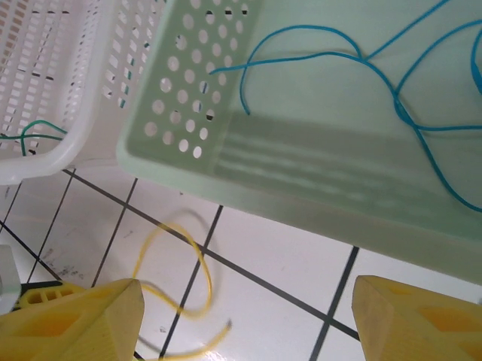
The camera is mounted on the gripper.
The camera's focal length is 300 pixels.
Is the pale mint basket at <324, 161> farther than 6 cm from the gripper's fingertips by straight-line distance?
yes

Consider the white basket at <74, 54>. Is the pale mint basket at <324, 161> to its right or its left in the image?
right

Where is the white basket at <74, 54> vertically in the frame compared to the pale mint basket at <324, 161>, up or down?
up

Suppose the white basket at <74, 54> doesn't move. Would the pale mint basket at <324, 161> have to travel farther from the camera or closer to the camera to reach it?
farther

